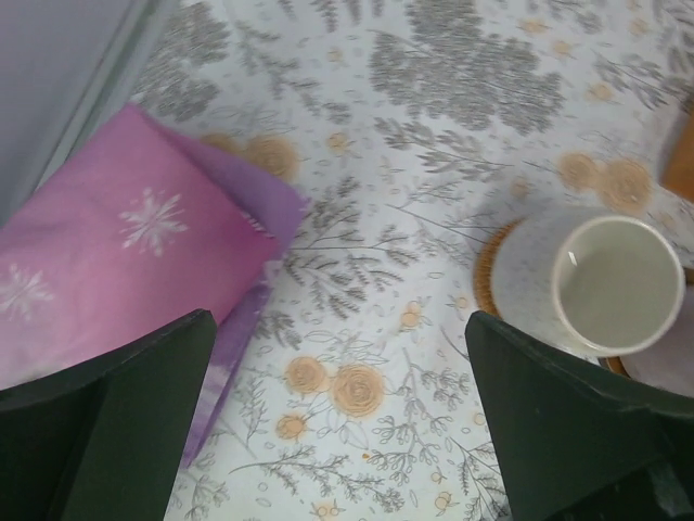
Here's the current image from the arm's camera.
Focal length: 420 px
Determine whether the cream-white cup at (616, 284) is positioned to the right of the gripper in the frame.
Yes.
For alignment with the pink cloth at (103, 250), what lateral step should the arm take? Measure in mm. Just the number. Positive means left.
+146
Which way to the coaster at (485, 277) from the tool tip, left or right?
right
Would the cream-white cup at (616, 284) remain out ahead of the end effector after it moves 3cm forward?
Yes.
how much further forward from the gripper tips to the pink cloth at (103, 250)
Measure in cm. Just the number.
9.0
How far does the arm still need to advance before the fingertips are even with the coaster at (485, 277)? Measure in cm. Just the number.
11.4
